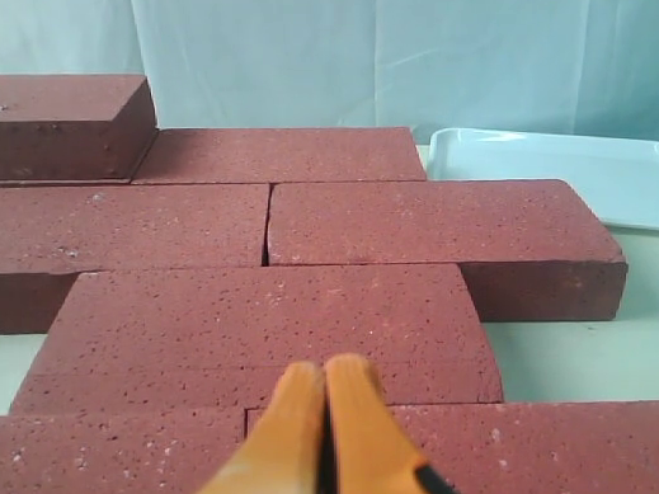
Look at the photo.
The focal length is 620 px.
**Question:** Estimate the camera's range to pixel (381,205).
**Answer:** 0.467 m.

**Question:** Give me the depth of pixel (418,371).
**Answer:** 0.317 m.

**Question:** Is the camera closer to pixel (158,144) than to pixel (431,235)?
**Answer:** No.

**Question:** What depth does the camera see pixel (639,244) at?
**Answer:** 0.515 m.

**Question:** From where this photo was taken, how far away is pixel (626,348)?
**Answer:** 0.408 m.

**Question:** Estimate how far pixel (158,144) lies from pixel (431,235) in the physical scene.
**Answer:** 0.272 m.

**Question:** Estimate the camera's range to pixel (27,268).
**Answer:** 0.392 m.

